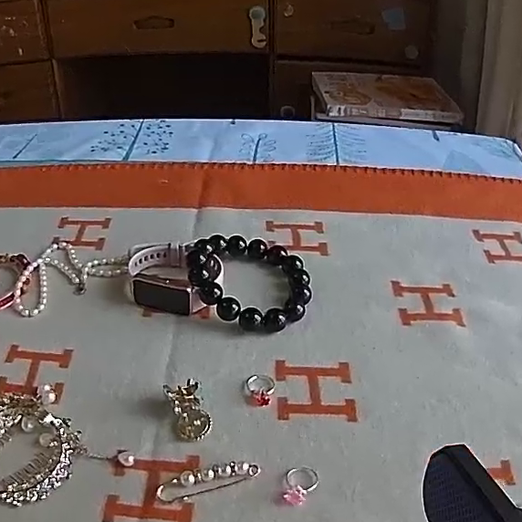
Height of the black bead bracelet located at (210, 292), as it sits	2.3 centimetres
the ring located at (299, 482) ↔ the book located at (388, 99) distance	78.9 centimetres
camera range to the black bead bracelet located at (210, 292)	35.4 centimetres
